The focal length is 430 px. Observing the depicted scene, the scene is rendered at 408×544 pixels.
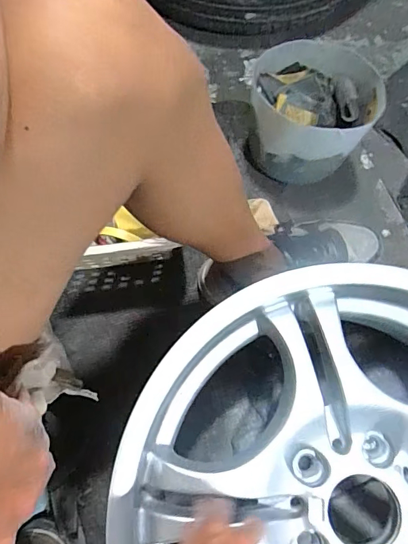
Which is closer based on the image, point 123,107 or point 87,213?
point 123,107

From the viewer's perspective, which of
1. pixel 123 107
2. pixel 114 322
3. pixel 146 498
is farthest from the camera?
pixel 114 322

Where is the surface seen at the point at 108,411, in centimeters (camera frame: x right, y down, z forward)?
(-13.8, 20.1, 61.5)

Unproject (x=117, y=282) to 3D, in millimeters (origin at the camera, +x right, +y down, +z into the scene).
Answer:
(-133, 16, 658)

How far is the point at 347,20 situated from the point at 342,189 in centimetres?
32.5

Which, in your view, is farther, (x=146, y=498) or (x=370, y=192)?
(x=370, y=192)

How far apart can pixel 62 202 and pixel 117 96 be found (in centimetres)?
6.8

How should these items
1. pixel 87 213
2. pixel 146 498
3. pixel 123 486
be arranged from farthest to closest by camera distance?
pixel 146 498 > pixel 123 486 > pixel 87 213

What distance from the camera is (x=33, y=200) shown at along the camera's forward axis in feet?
0.768

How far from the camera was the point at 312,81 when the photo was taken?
0.599m

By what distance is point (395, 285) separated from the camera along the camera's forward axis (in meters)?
0.421

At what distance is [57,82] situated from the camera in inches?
7.76

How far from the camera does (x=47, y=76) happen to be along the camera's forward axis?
0.645 ft

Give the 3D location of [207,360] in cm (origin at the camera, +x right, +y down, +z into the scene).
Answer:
(0.4, 9.3, 45.1)

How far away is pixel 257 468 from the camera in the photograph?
0.391 meters

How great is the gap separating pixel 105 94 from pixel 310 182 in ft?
1.676

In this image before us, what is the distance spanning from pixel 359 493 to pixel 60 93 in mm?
592

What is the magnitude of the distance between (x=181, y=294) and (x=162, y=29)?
0.446 meters

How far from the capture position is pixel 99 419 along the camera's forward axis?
2.013 feet

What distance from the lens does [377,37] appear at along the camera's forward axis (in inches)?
29.38

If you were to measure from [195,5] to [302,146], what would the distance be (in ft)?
1.122

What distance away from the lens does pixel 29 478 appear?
205 millimetres

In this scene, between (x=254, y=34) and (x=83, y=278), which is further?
(x=254, y=34)
